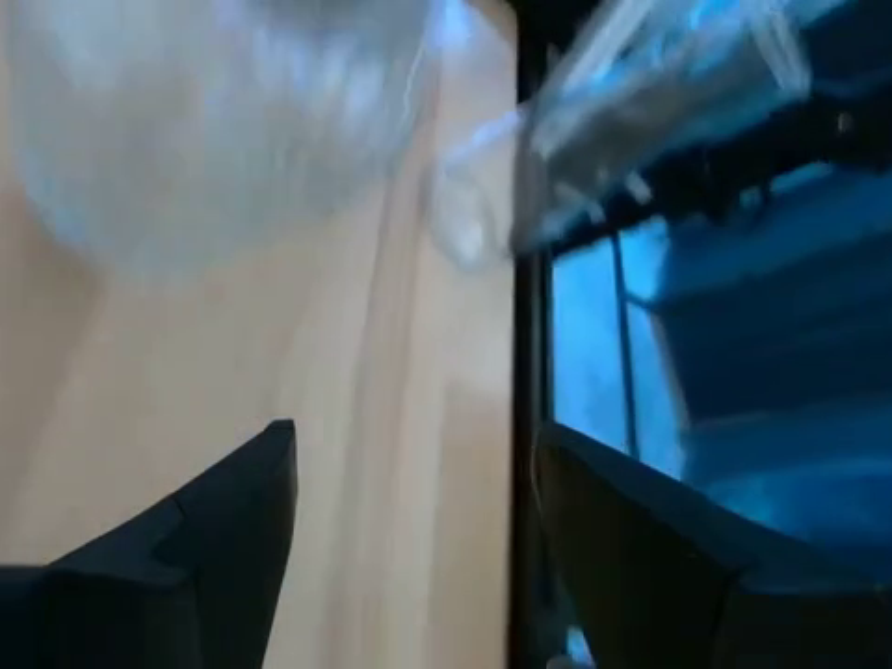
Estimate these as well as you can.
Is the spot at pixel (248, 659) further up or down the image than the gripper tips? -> down
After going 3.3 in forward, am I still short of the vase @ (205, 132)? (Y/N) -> Y
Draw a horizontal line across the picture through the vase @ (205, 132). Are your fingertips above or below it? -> below
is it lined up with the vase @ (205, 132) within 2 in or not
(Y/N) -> N
